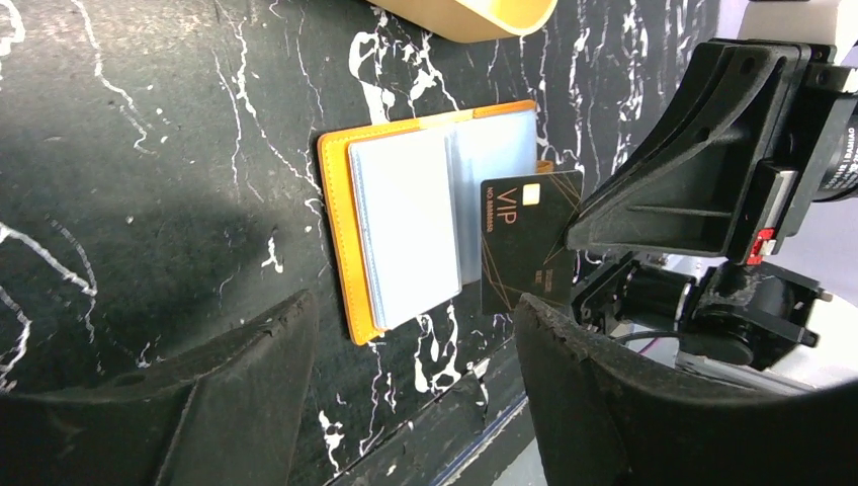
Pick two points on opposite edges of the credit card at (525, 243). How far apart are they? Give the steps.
True size ≈ 4.5 cm
Opposite edges: (482, 243), (564, 243)
Size in pixels = 564 − 482 = 82 px
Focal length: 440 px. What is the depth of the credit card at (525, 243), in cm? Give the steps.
Depth = focal length × true size ÷ size in pixels = 440 × 4.5 ÷ 82 = 24.1 cm
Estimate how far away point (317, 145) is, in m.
0.185
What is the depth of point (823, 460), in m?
0.038
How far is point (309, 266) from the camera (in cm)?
19.9
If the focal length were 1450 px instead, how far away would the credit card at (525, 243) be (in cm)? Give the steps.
Depth = focal length × true size ÷ size in pixels = 1450 × 4.5 ÷ 82 = 79.6 cm
